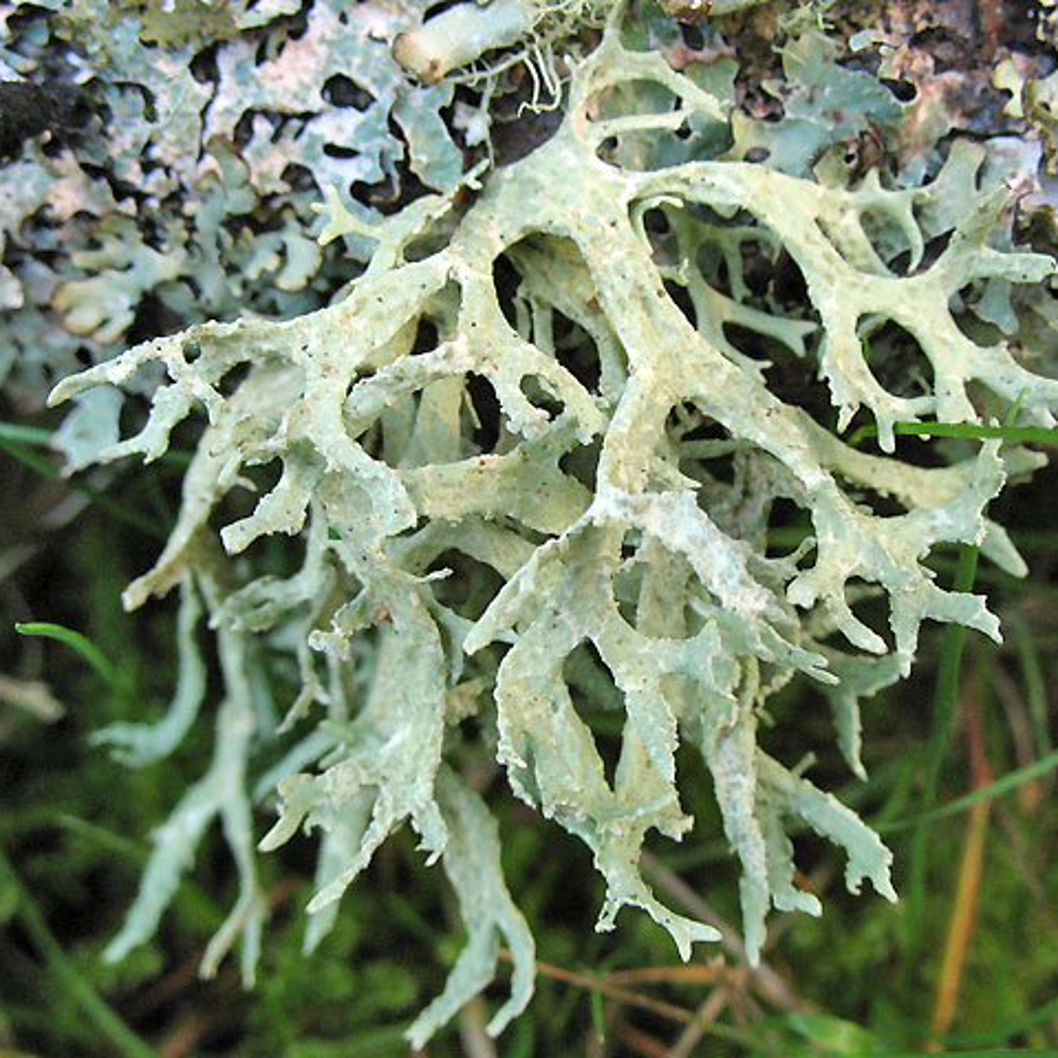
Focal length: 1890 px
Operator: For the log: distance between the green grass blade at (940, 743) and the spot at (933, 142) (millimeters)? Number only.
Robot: 39
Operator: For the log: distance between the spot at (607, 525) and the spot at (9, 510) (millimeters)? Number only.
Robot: 67
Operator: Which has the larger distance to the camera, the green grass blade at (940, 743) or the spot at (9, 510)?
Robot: spot at (9, 510)
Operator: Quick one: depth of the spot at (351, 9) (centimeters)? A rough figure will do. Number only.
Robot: 11
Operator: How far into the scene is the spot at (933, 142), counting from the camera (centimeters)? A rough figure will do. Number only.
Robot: 11
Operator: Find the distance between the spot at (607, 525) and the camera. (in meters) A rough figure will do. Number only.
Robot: 0.11
